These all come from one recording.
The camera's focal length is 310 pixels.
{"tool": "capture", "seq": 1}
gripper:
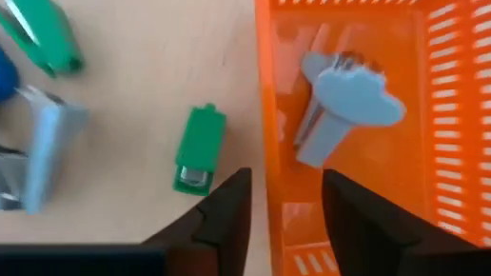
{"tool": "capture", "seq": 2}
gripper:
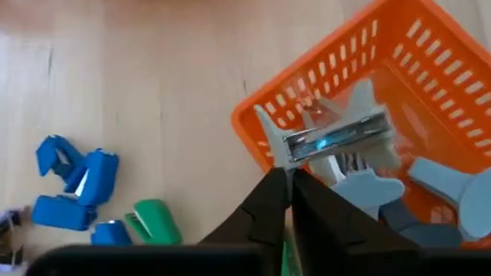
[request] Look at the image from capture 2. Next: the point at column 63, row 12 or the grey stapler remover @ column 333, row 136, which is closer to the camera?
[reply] The grey stapler remover @ column 333, row 136.
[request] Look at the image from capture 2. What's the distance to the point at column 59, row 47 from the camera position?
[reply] 266 millimetres.
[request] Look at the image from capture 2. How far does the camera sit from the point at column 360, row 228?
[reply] 64 millimetres.
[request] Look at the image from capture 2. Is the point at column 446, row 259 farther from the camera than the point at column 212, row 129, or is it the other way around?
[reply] The point at column 212, row 129.
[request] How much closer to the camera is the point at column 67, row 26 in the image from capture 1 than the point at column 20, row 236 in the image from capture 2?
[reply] 102 millimetres.
